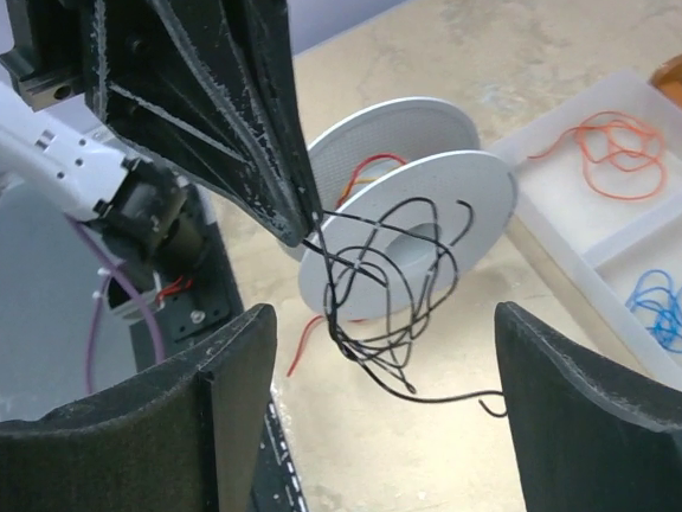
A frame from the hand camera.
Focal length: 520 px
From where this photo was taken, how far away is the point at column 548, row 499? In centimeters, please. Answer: The point at column 548, row 499 appears at a camera distance of 9.6 centimeters.
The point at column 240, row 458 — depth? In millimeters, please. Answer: Along the camera's viewing axis, the point at column 240, row 458 is 114 millimeters out.
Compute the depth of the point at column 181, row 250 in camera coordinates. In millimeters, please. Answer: In this image, the depth of the point at column 181, row 250 is roughly 567 millimeters.
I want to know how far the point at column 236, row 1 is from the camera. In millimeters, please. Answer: From where the picture was taken, the point at column 236, row 1 is about 152 millimeters away.
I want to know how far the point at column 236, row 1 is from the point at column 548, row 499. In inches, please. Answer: The distance of the point at column 236, row 1 from the point at column 548, row 499 is about 5.9 inches.
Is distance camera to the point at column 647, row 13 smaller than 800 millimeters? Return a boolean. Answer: True
